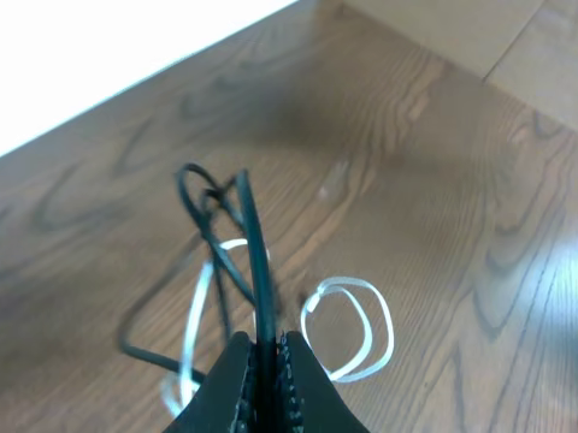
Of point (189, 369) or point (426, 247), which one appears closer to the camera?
point (189, 369)

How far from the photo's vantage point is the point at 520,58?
2.594 ft

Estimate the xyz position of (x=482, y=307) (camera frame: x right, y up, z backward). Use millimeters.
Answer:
(233, -110, -482)

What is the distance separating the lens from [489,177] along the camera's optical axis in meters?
0.645

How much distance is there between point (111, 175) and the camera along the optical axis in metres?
0.447

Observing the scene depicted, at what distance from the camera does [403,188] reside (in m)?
0.572

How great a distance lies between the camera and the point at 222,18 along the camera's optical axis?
2.108 ft

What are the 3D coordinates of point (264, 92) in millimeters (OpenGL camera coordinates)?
(-40, 197, -618)

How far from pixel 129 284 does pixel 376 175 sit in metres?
0.366

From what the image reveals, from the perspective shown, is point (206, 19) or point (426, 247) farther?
point (206, 19)

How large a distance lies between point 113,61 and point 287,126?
0.820 ft

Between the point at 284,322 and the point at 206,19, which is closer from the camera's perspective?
the point at 284,322

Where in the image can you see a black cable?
(255, 265)

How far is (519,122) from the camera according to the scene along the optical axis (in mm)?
780

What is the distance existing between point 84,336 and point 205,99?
0.368 metres

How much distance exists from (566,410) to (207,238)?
42.8cm

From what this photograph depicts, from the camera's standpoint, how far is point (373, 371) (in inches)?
15.58

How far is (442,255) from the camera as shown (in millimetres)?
516
